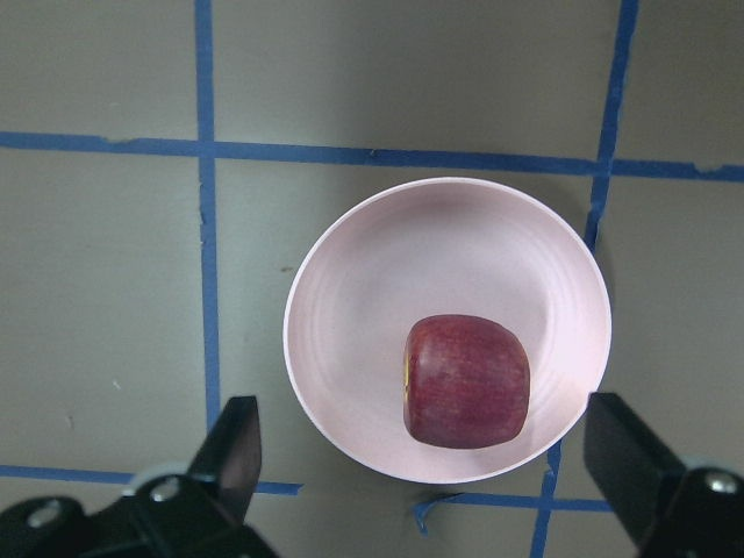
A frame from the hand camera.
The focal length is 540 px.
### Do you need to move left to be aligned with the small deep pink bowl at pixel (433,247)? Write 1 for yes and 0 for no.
0

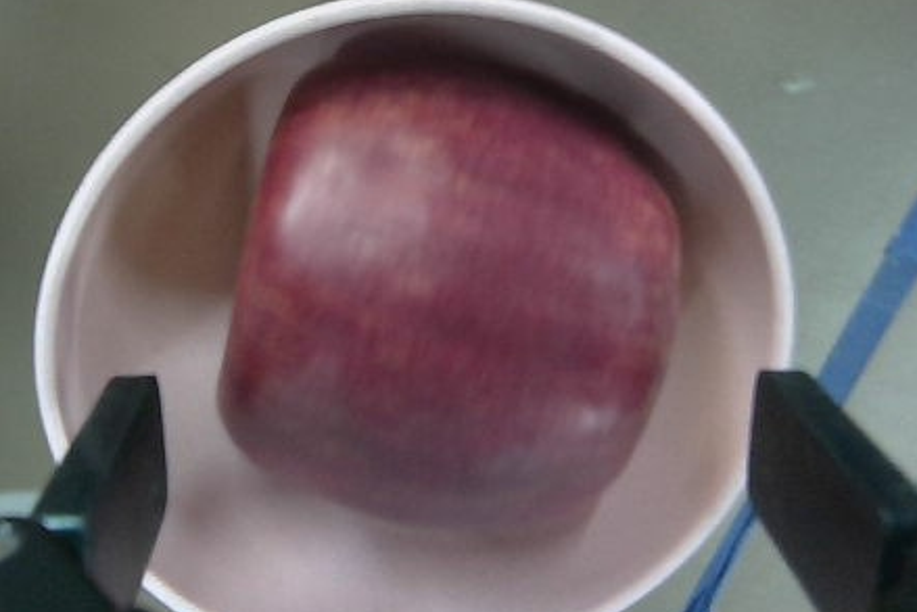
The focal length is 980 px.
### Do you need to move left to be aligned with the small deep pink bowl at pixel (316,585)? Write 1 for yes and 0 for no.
1

